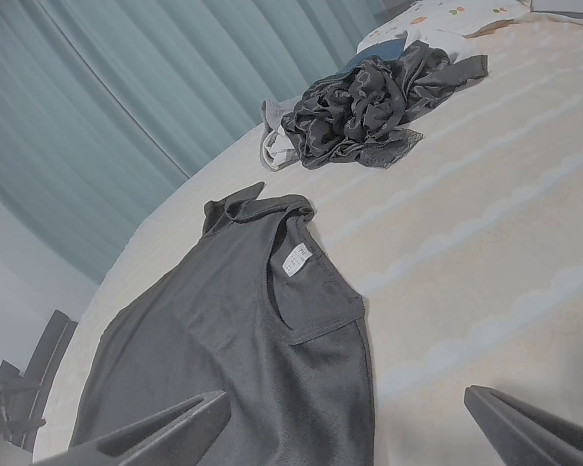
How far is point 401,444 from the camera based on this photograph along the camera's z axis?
97mm

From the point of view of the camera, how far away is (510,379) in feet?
0.274

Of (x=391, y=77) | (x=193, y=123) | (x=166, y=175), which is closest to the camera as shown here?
(x=391, y=77)

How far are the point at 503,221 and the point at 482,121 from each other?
0.561 feet

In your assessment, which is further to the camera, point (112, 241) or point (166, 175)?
point (112, 241)

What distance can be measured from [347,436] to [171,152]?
6.277ft

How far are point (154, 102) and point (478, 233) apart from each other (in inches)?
73.79

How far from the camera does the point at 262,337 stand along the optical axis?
0.207 m

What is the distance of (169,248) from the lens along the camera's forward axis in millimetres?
641

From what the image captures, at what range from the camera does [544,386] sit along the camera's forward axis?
0.227ft

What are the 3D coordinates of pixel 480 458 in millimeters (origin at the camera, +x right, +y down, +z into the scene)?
(82, 101, 69)

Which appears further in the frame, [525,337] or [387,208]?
[387,208]

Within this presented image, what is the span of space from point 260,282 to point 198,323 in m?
0.099

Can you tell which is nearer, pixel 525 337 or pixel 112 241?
pixel 525 337

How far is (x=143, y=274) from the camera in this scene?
66.0 centimetres

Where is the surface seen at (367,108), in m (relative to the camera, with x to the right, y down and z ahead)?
(0.099, -0.175, 0.331)

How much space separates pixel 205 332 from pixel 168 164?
69.13 inches

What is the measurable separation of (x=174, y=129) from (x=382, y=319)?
182.0cm

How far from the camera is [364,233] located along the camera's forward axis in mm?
230

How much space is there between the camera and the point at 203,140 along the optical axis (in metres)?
1.661

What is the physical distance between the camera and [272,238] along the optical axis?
312mm

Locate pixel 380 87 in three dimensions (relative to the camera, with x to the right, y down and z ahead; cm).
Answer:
(13.4, -23.9, 37.5)

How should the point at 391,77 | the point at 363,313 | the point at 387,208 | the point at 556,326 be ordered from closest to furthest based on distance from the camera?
1. the point at 556,326
2. the point at 363,313
3. the point at 387,208
4. the point at 391,77
